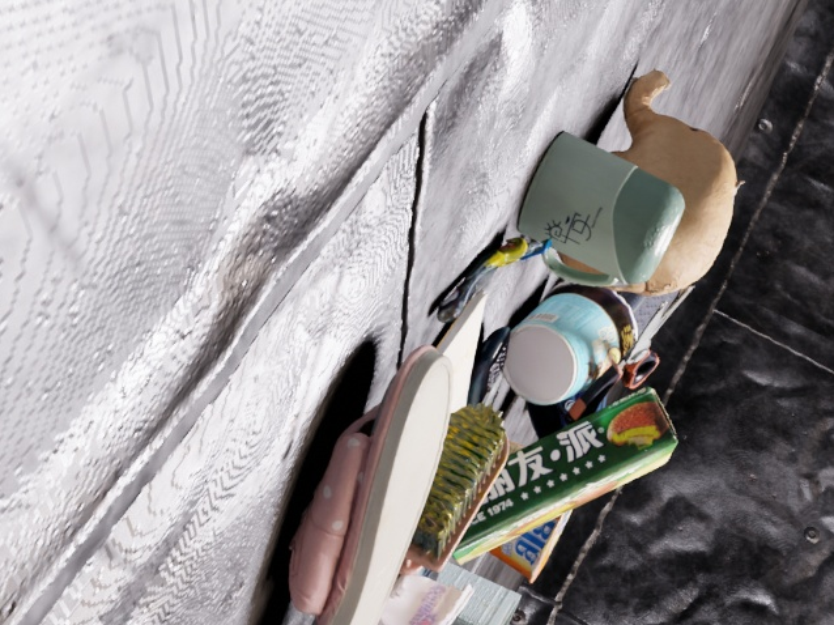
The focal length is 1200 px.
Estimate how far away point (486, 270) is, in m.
0.821
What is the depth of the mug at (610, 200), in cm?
92.2
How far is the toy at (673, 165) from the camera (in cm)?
102.9
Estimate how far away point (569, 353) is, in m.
1.079
